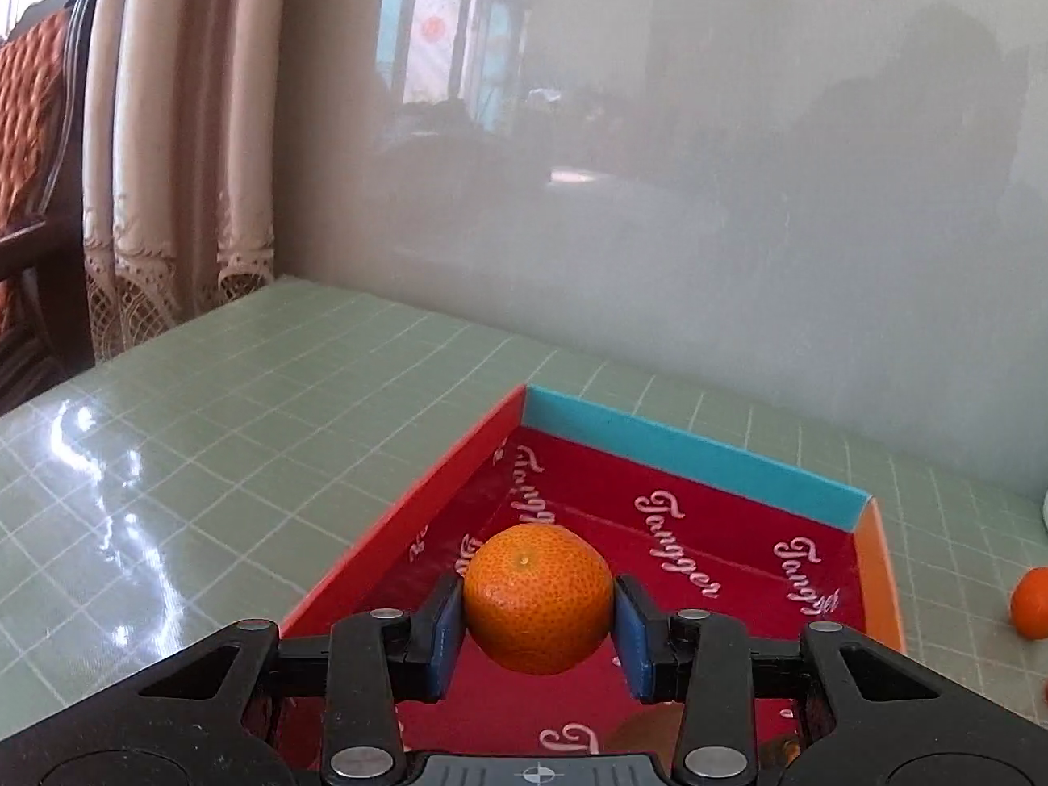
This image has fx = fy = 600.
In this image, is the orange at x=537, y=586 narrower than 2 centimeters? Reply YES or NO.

NO.

